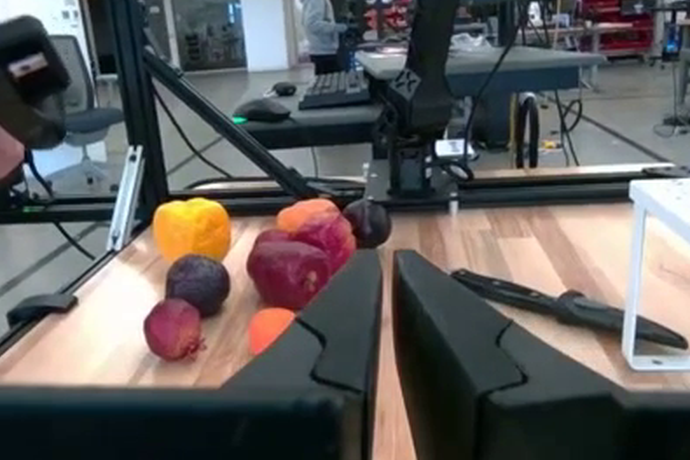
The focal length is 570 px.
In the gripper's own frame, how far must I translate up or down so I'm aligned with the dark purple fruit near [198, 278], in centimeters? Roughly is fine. Shift 21 cm down.
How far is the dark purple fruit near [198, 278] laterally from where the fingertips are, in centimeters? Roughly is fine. It comes to 13 cm to the left.
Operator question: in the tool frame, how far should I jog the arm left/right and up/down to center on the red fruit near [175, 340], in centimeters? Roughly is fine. You'd move 13 cm to the left and 22 cm down.
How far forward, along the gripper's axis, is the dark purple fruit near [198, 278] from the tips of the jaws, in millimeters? Around 346 mm to go.
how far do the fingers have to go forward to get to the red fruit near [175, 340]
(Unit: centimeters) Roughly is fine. Roughly 28 cm ahead of the tips.
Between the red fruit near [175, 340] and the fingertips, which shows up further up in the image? In the image, the fingertips appear further up.
